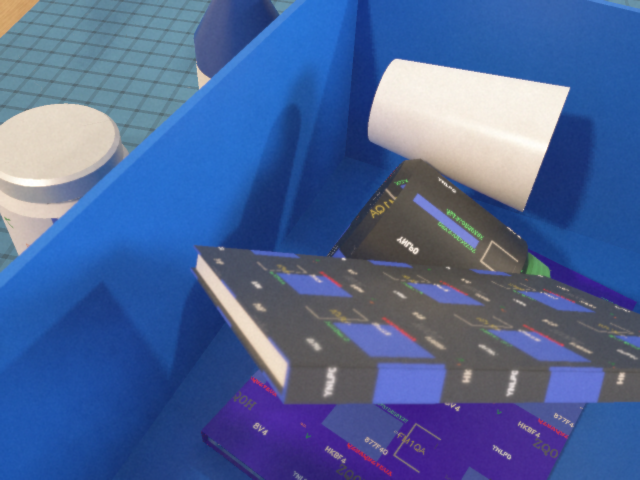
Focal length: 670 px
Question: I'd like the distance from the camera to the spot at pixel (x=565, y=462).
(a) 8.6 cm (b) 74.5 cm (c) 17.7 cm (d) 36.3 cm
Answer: d

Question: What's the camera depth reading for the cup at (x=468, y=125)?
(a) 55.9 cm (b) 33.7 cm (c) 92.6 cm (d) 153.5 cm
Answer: b

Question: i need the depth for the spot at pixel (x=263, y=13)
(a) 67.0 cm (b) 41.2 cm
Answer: b

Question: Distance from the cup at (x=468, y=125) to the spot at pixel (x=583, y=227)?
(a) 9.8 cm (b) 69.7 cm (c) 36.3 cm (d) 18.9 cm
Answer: d

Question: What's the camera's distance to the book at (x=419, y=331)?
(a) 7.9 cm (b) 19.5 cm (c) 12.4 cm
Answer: b

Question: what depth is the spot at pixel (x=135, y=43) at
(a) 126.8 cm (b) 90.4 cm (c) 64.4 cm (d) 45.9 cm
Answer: c

